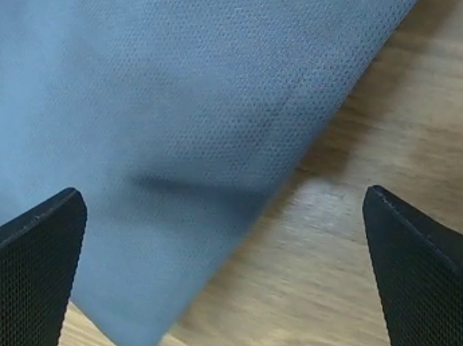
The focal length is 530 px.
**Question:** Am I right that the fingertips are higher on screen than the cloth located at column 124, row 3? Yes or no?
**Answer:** no

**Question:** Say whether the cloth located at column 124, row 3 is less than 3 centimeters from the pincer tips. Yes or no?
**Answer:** no

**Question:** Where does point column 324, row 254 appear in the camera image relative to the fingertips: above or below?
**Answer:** below

